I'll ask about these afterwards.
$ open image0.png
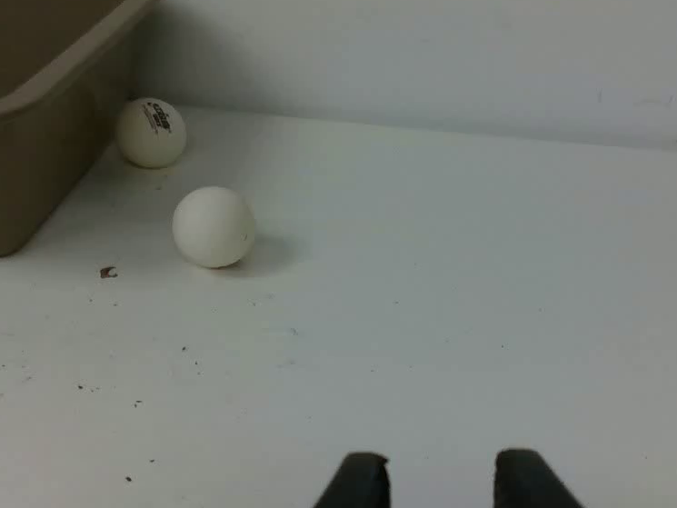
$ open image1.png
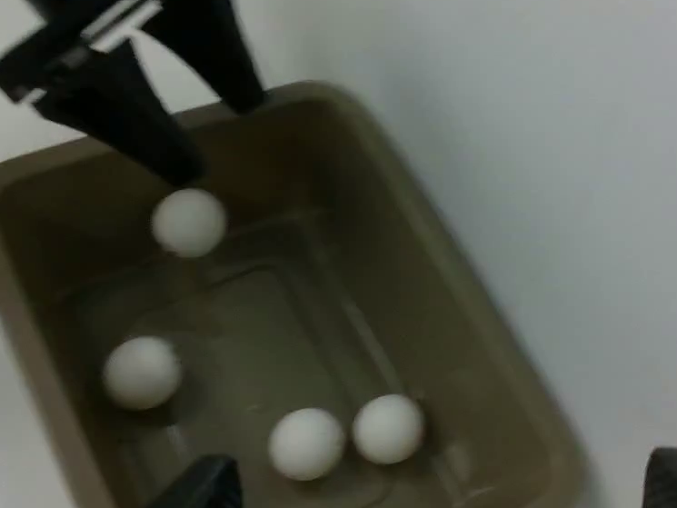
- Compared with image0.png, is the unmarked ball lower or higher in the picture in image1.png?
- Lower
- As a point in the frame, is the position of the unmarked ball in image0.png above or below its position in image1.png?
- Above
